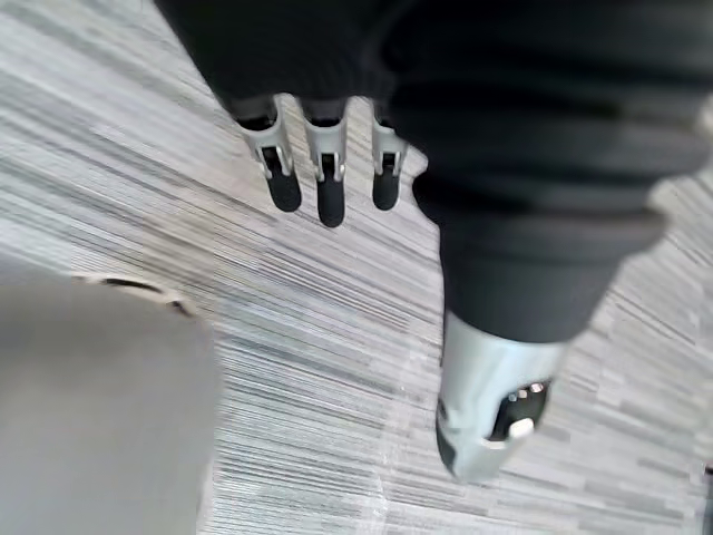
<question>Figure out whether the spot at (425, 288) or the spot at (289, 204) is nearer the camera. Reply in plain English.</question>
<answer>The spot at (289, 204).</answer>
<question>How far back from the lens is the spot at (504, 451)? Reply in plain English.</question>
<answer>Close to 7.9 centimeters.</answer>
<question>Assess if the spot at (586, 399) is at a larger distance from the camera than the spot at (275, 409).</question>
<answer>Yes</answer>
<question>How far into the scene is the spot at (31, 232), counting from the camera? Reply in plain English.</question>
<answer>Its depth is about 41.9 centimeters.</answer>
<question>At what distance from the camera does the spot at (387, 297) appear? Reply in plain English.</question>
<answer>The camera is 63.6 centimeters from the spot at (387, 297).</answer>
